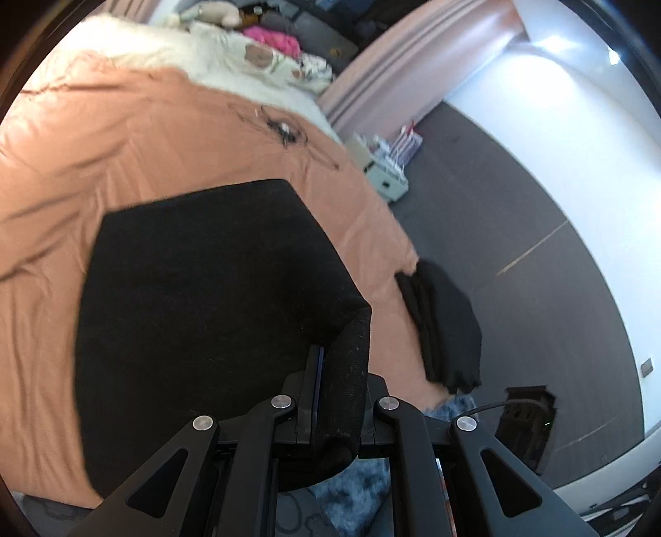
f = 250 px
Looking at the surface at (322,434) and the surface at (503,153), the one further back is the surface at (503,153).
The camera sees the surface at (463,91) at a depth of one hundred thirty-three centimetres.
The surface at (455,134) lies at roughly one hundred forty centimetres from the camera.
The camera is separated from the surface at (463,207) by one hundred thirty-six centimetres.
Of the two, the surface at (417,198) and the surface at (511,383), the one nearest the camera is the surface at (511,383).
distance from the surface at (417,198) to the surface at (511,383) is roughly one hundred thirty-three centimetres
